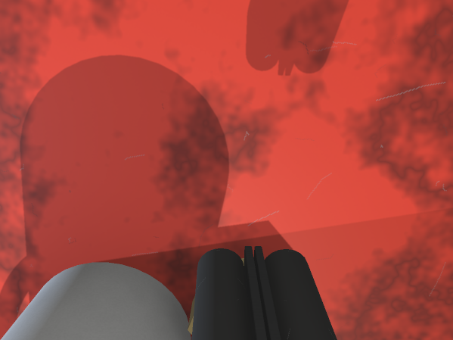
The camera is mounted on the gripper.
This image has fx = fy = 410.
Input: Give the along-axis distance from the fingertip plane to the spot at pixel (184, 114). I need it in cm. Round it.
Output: 7 cm
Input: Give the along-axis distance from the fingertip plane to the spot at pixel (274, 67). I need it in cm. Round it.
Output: 7 cm
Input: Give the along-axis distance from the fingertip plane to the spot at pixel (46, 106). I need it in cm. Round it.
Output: 7 cm
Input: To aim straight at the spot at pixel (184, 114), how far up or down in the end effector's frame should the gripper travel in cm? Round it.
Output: 3 cm up
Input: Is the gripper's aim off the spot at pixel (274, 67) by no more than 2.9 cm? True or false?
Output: False
